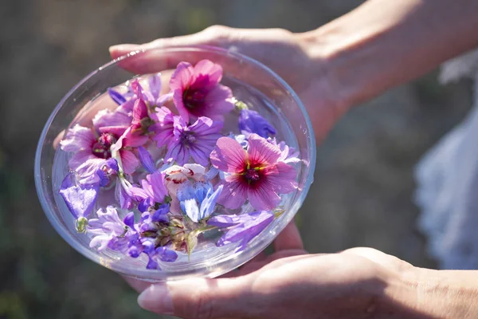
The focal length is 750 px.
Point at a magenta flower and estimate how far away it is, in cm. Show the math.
Position in the image: (252, 173)
Endpoints: (213, 151), (288, 192)
Size in pixels = sqrt((288 - 213)**2 + (192 - 151)**2) = 85 px
Physical size ~ 5.5 cm
Distance from the camera = focal length * physical size / size in pixels = 750 * 5.5 / 85 = 48.5 cm
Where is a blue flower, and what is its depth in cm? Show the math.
Position in the image: (241, 226)
Endpoints: (208, 224), (273, 219)
Size in pixels = sqrt((273 - 208)**2 + (224 - 219)**2) = 65 px
Physical size ~ 4.0 cm
Distance from the camera = focal length * physical size / size in pixels = 750 * 4.0 / 65 = 46.2 cm
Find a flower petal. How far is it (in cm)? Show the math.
Position in the image: (78, 196)
Endpoints: (65, 176), (90, 212)
Size in pixels = sqrt((90 - 65)**2 + (212 - 176)**2) = 44 px
Physical size ~ 2.7 cm
Distance from the camera = focal length * physical size / size in pixels = 750 * 2.7 / 44 = 46.0 cm
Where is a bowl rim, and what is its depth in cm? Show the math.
Position in the image: (168, 273)
Endpoints: (46, 215), (314, 134)
Size in pixels = sqrt((314 - 46)**2 + (215 - 134)**2) = 280 px
Physical size ~ 17.3 cm
Distance from the camera = focal length * physical size / size in pixels = 750 * 17.3 / 280 = 46.3 cm
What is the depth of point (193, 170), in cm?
46.8
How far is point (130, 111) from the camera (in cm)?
50.6
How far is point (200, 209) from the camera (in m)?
0.46
